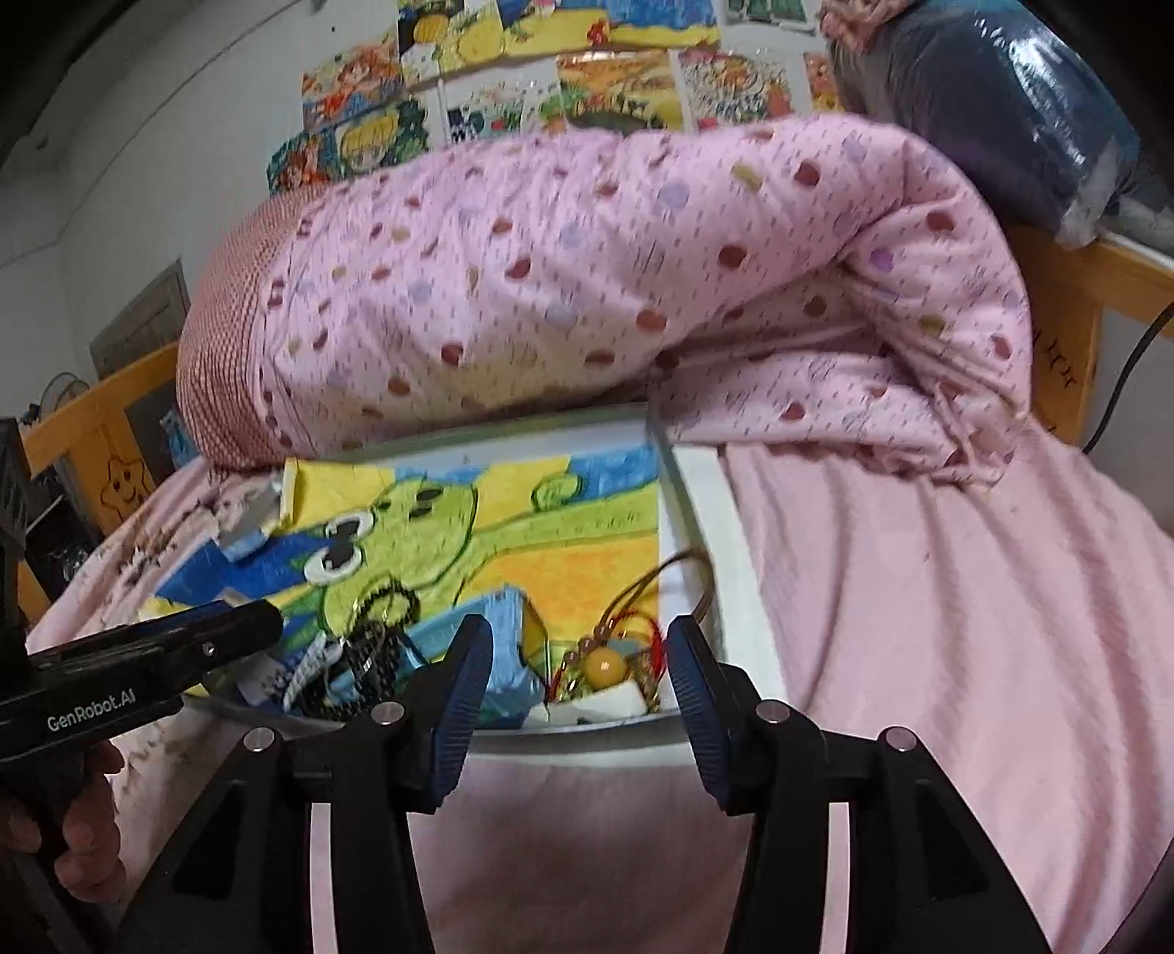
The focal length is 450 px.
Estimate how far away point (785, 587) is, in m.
0.210
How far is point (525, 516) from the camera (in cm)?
29.9
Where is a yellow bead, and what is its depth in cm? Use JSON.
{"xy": [603, 666], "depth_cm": 17.5}
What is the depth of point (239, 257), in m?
0.382
